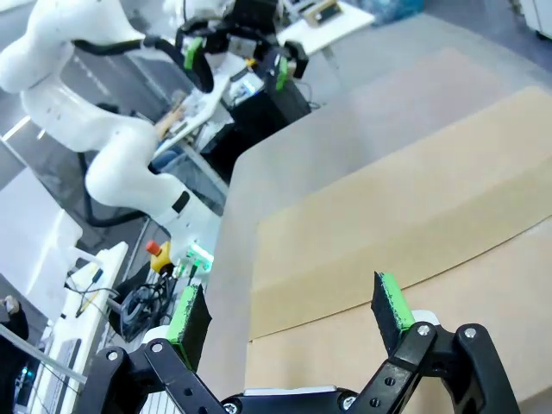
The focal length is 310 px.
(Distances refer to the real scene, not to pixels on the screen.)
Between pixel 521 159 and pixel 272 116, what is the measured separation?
1.401 m

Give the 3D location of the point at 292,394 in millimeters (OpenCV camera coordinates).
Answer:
(5, 53, 82)

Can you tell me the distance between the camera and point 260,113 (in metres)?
1.509

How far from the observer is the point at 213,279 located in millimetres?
452

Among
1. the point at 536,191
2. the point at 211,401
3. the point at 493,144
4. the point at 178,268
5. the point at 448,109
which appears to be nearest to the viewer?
the point at 211,401

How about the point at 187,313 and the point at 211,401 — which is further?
the point at 187,313

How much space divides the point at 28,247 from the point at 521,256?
113.4 centimetres

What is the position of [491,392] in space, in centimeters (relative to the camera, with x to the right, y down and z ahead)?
(5.8, 4.8, 6.0)

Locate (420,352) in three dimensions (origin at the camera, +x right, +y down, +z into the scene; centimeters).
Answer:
(4.3, 4.2, 8.2)

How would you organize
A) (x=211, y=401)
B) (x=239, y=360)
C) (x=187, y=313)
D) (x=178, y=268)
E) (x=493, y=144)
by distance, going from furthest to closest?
(x=178, y=268) → (x=239, y=360) → (x=493, y=144) → (x=187, y=313) → (x=211, y=401)

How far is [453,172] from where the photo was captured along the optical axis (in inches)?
9.45

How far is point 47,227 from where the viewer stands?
2.869 ft

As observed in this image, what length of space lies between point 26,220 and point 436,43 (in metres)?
2.988

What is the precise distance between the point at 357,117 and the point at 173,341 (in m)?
0.570

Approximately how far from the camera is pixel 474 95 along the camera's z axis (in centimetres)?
45.6

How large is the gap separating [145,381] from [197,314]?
0.040 metres

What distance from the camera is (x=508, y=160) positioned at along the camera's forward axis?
21.2 cm

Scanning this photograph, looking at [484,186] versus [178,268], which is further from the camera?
[178,268]

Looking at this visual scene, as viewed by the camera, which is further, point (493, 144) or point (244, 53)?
point (244, 53)

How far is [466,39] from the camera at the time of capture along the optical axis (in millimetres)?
2079

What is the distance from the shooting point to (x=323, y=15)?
1469 mm

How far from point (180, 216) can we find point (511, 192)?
2.129 ft

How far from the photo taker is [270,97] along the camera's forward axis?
1452 millimetres
